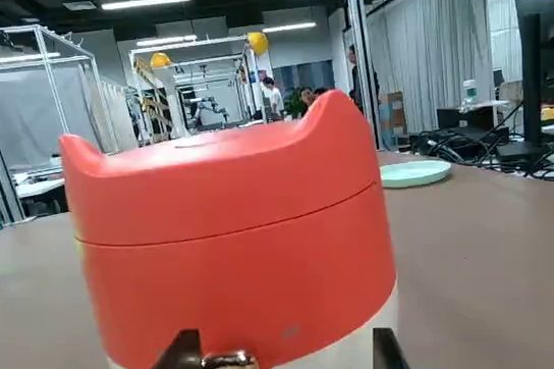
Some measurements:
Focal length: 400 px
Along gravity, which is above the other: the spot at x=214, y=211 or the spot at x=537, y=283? The spot at x=214, y=211 is higher.
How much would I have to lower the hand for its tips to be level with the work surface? The drop is 106mm.
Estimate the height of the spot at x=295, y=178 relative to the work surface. Its height is 164mm.
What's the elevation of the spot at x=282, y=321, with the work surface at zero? Its height is 103mm.
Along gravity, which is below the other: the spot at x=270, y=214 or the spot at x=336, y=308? The spot at x=336, y=308 is lower.
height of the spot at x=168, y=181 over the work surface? Its height is 173mm.
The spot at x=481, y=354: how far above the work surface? It's 0mm up.
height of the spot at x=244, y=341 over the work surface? Its height is 98mm.
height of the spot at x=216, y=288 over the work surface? It's 126mm up.
